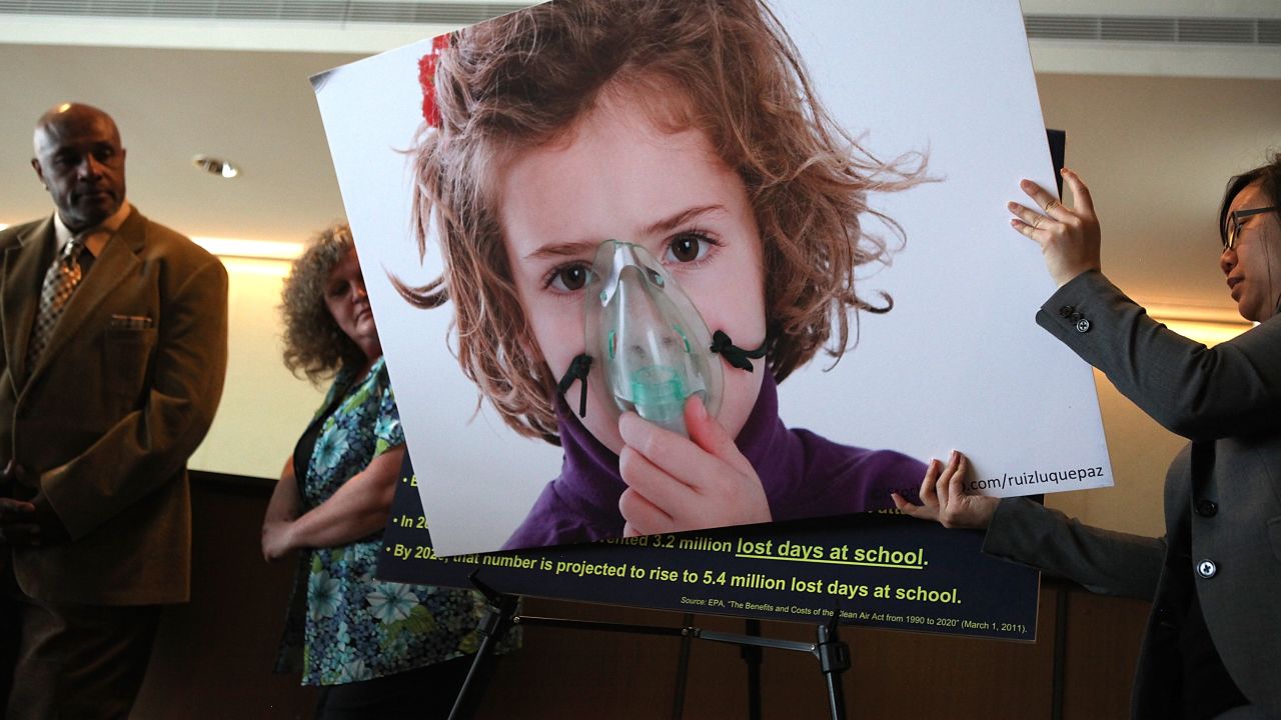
> How long is the large poster board at pixel (753, 573) please in m? Leave out the unit.
1.02
> How far back from the lens is the floral print blouse in m? Leave out the unit.
2.78
> Find the distance between the woman with curly hair at pixel (351, 514) and the camera. Give it in m. Leave out the unit.
2.80
> Can you estimate how far the woman with curly hair at pixel (351, 514) is from the floral print blouse at pixel (346, 572) in m? Leave out the unit.
0.11
